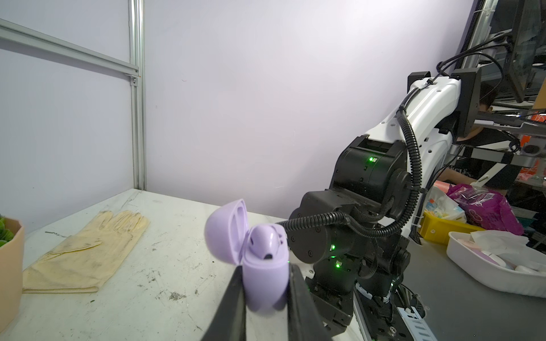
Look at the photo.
How far does the surface at (394, 139) lie from the point of view of this shot?
23.9 centimeters

Tell me the distance from the viewpoint to the open lilac case at (266, 283).
7.6 centimeters

I'd like the distance from the camera to the surface at (454, 315).
38.6 centimeters

The surface at (184, 103): how much farther than the surface at (376, 66)?
9.0 centimeters

Am I right that the surface at (166, 176) is closer to the camera than the surface at (189, 59), or not?
No

At what distance from the camera does the surface at (202, 269) appear?
40.6 centimeters

